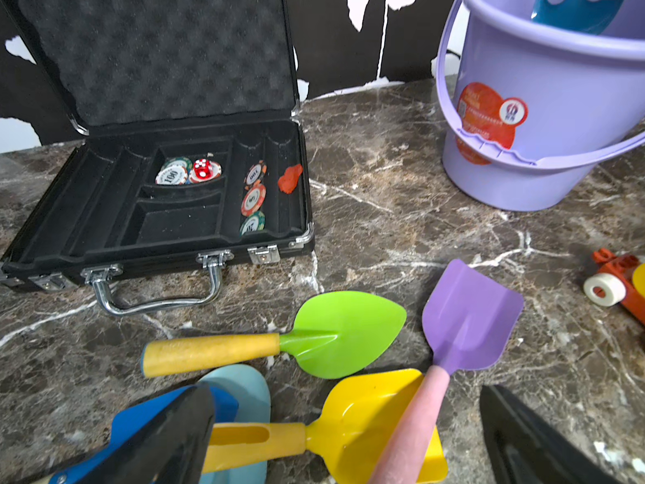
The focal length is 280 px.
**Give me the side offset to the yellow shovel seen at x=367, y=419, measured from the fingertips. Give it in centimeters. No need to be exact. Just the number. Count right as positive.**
2

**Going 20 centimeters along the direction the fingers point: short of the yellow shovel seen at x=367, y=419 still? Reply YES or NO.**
NO

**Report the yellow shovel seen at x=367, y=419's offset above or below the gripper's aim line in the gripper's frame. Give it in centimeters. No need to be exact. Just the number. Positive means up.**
-13

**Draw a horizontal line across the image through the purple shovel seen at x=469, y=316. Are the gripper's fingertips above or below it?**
below

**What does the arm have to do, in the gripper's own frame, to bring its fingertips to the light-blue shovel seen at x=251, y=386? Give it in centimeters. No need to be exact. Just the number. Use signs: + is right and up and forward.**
(-7, -11, 8)

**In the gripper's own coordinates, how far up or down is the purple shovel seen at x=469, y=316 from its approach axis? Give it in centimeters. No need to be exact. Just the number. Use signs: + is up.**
-9

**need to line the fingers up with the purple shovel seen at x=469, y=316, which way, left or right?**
right

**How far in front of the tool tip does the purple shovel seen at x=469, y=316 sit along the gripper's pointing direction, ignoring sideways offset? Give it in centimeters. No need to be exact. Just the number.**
14

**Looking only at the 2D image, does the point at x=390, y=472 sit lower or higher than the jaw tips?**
lower

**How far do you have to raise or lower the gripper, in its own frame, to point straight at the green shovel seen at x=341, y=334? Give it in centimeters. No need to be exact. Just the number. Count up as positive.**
-10

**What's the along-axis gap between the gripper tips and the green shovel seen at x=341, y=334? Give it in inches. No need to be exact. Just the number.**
5

